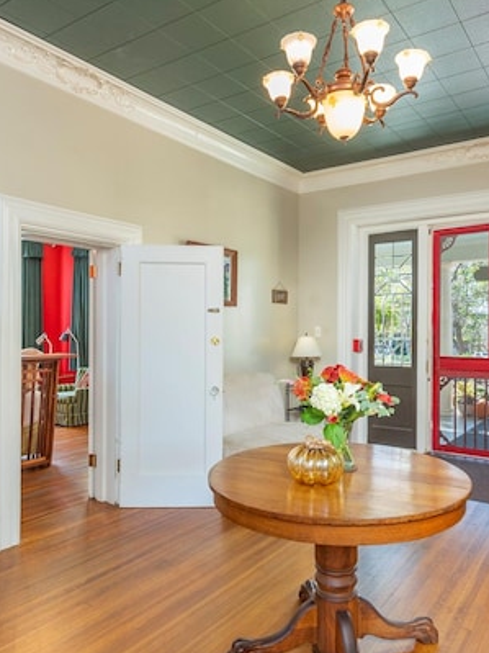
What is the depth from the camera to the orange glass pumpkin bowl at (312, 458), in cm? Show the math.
Edges: (286, 461), (344, 461)
True size across the view: about 21.4 cm
Size in pixels = 344 - 286 = 58 px
Focal length: about 510 px
Depth = focal length * true size / size in pixels = 510 * 21.4 / 58 = 188.2 cm
